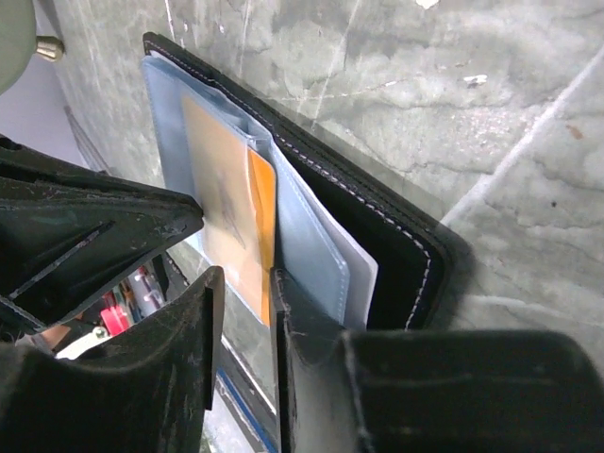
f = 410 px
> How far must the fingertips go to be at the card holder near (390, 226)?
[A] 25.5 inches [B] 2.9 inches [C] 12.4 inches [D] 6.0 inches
B
